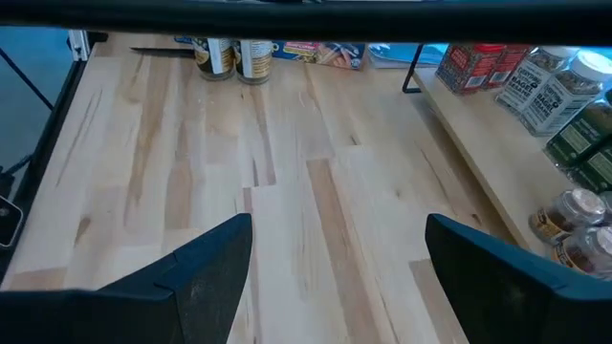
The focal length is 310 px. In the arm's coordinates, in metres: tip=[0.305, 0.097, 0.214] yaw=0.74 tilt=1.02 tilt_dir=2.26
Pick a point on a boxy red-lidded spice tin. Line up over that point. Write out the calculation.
Boxy red-lidded spice tin: pixel (469, 62)
Spot straight below the gripper: (303, 343)
Gap right in the picture: about 0.225 m
Gap up in the picture: about 0.349 m
Picture right, in the arm's axes = (cos(yaw), sin(yaw)) = (cos(0.74), sin(0.74)) = (0.738, 0.674)
Picture up, in the arm's axes = (-sin(yaw), cos(yaw)) = (-0.674, 0.738)
Move = gap right * picture right + gap up * picture up = 0.225 * (0.738, 0.674) + 0.349 * (-0.674, 0.738) = (-0.069, 0.409) m
Goal = tip + move = (0.305, 0.097) + (-0.069, 0.409) = (0.236, 0.506) m
Length of the move = sqrt((-0.069)^2 + 0.409^2) = 0.415 m
Lined up before the move (within 0.02 m)? 0.415 >= 0.02, so no
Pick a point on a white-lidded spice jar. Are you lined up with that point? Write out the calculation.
White-lidded spice jar: pixel (572, 87)
Spot straight below the gripper: (303, 343)
Gap right in the picture: about 0.323 m
Gap up in the picture: about 0.270 m
Picture right, in the arm's axes = (cos(yaw), sin(yaw)) = (cos(0.74), sin(0.74)) = (0.738, 0.674)
Picture up, in the arm's axes = (-sin(yaw), cos(yaw)) = (-0.674, 0.738)
Move = gap right * picture right + gap up * picture up = 0.323 * (0.738, 0.674) + 0.270 * (-0.674, 0.738) = (0.056, 0.417) m
Goal = tip + move = (0.305, 0.097) + (0.056, 0.417) = (0.361, 0.514) m
Length of the move = sqrt(0.056^2 + 0.417^2) = 0.421 m
Lined up (within 0.02 m)? 0.421 >= 0.02, so no
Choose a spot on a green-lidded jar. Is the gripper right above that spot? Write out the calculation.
Green-lidded jar: pixel (577, 141)
Spot straight below the gripper: (303, 343)
Gap right in the picture: about 0.327 m
Gap up in the picture: about 0.213 m
Picture right, in the arm's axes = (cos(yaw), sin(yaw)) = (cos(0.74), sin(0.74)) = (0.738, 0.674)
Picture up, in the arm's axes = (-sin(yaw), cos(yaw)) = (-0.674, 0.738)
Move = gap right * picture right + gap up * picture up = 0.327 * (0.738, 0.674) + 0.213 * (-0.674, 0.738) = (0.098, 0.378) m
Goal = tip + move = (0.305, 0.097) + (0.098, 0.378) = (0.403, 0.475) m
Length of the move = sqrt(0.098^2 + 0.378^2) = 0.390 m
Lined up (within 0.02 m)? 0.390 >= 0.02, so no
